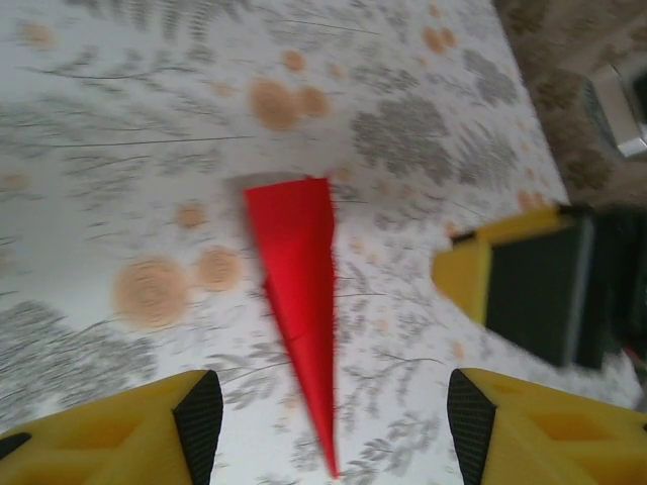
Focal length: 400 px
(1) Quick one: depth of the point at (522,248)?
[A] 42.6 cm
[B] 15.3 cm
[C] 25.6 cm
[D] 9.2 cm
Solution: B
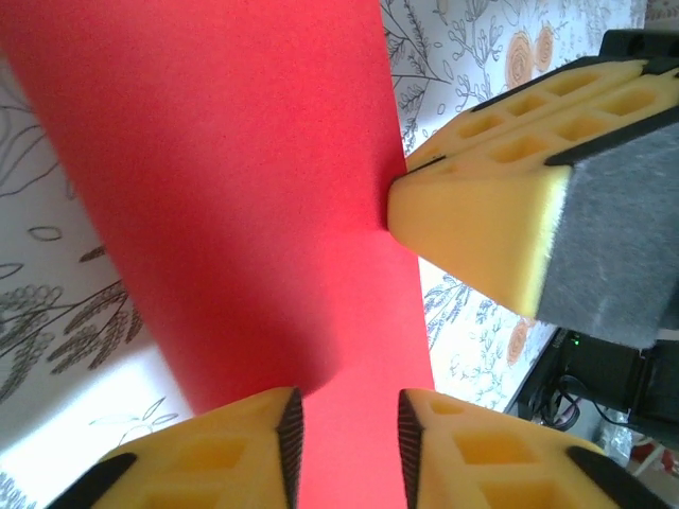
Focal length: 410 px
(2) Quick one: depth of the point at (115,483)?
[A] 9.0 cm
[B] 5.7 cm
Solution: B
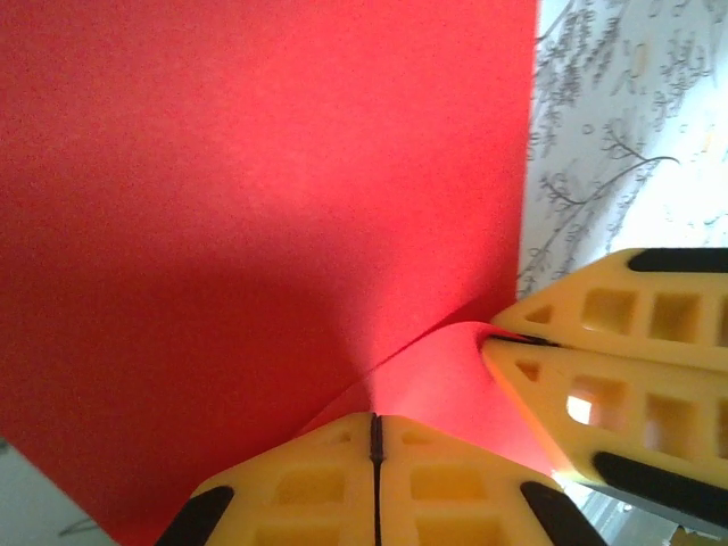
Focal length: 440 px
(3) Quick one: depth of the point at (399,189)?
[A] 8.0 cm
[B] 12.1 cm
Solution: A
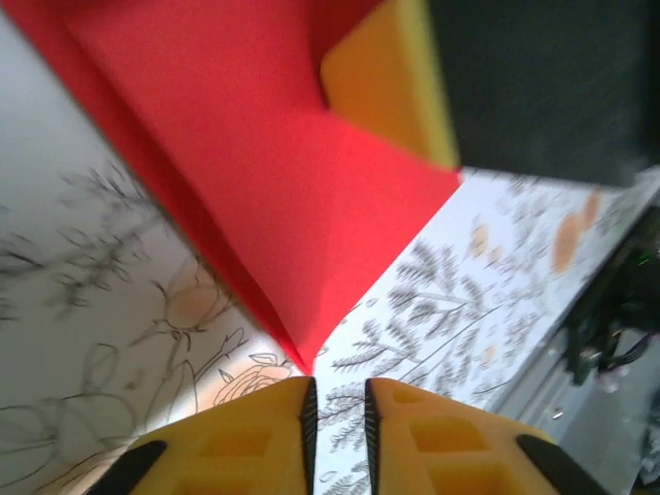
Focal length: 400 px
(4) Quick one: depth of the point at (300,328)?
[A] 6.1 cm
[B] 11.8 cm
[C] 3.1 cm
Solution: B
